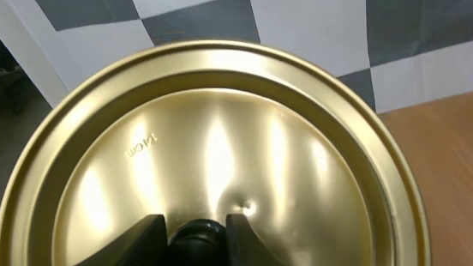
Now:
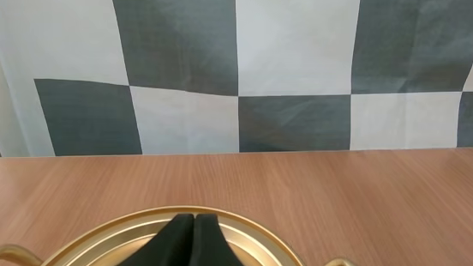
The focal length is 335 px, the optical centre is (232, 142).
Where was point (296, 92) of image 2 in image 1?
hidden
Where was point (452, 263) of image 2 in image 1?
[460, 210]
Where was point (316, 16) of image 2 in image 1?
[328, 11]
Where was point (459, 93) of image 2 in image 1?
[472, 42]
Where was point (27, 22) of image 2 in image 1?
[91, 73]
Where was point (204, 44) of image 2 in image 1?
hidden
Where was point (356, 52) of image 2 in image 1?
[369, 32]
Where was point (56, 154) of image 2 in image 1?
hidden
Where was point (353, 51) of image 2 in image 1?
[366, 31]
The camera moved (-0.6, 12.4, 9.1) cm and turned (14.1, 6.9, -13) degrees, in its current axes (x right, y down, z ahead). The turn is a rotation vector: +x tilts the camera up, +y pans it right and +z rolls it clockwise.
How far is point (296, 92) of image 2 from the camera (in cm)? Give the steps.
In image 1: hidden, so can't triangulate
Depth ≈ 45.1 cm
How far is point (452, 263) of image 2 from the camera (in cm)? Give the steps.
In image 1: (460, 210)
Lens distortion: small
Corrected for the turn = (460, 210) rotated by (-14.1, -6.9, 13) degrees = (394, 342)
Parallax in y = 342 − 263 = 79 px
Pixels from centre = 342 − 142 = 200 px
Depth = (focal length × move down − pixels from centre × move ahead) ÷ parallax = (335 × 12.4 − 200 × 9.1) ÷ 79 = (4154 − 1820) ÷ 79 = 2334 ÷ 79 = 29.5 cm
